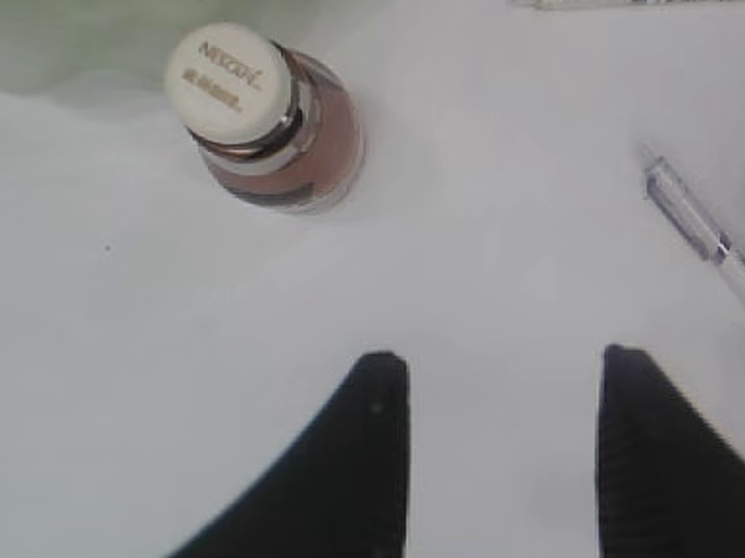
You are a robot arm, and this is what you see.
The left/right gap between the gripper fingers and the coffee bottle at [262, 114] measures 2.5 in left.
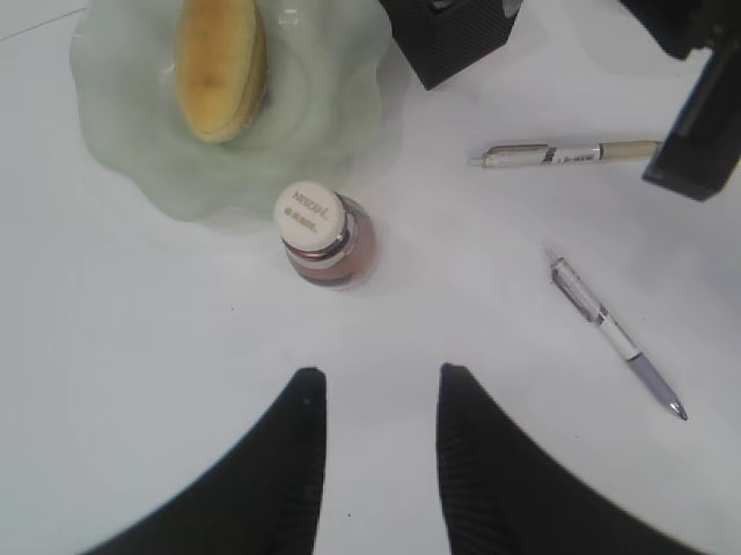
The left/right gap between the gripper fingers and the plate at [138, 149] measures 6.6 in left.
